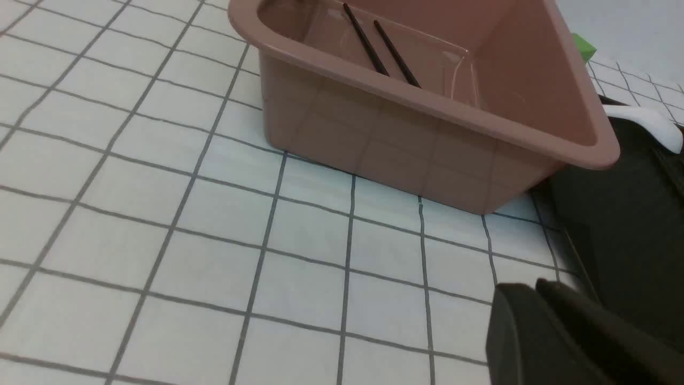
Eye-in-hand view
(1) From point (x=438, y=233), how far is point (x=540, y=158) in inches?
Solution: 3.1
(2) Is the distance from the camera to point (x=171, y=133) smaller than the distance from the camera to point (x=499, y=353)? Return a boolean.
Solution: False
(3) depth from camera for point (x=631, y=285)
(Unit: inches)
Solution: 12.9
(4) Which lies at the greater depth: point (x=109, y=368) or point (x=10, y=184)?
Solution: point (x=10, y=184)
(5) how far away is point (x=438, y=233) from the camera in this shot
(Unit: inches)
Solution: 12.4
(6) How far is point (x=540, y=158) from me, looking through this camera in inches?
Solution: 10.8
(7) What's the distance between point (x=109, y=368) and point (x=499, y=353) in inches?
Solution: 6.5
